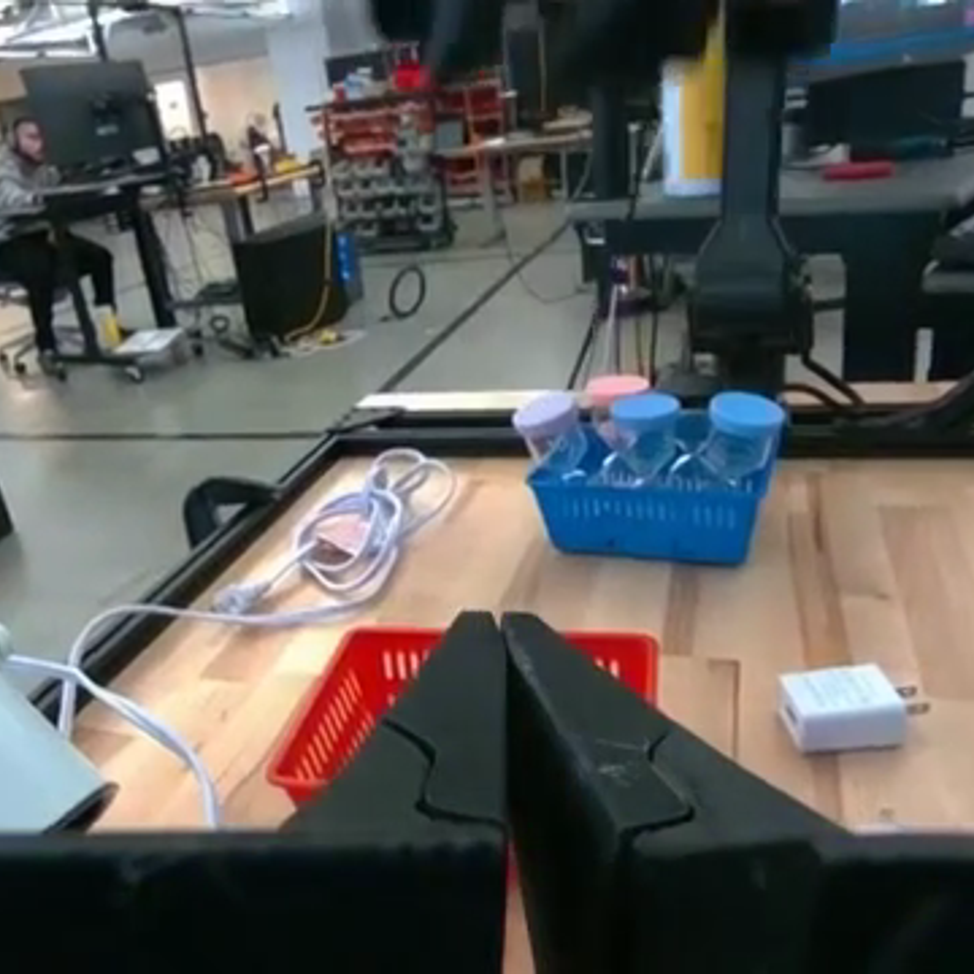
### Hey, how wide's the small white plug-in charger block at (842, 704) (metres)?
0.037 m

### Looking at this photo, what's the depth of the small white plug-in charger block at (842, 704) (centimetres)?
Close to 39.7 cm.

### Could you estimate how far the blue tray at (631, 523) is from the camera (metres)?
Around 0.572 m.

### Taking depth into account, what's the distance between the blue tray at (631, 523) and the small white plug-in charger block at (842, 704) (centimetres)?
~19.9 cm

